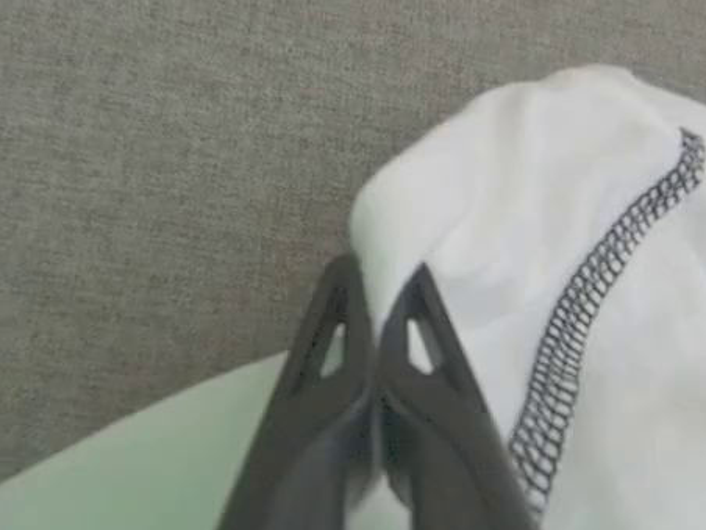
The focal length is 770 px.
1. 11 inches — is point (160, 17) closer than that to the camera? Return a boolean.
True
2. Not the pixel distance, the real one: how far is point (160, 17) from point (600, 505) (inches)? Round it. Use a full sentence.
Going straight from point (160, 17) to point (600, 505) covers 5 inches.
3. How far apart, point to point, are point (505, 236) and point (42, 346) (inches)? Round it. Use a full sentence.
Between point (505, 236) and point (42, 346), the distance is 3 inches.
4. Find the real distance, not the image one, between point (25, 291) and point (242, 114). Use inches. Round it. Use a full sentence.
The straight-line distance between point (25, 291) and point (242, 114) is 2 inches.
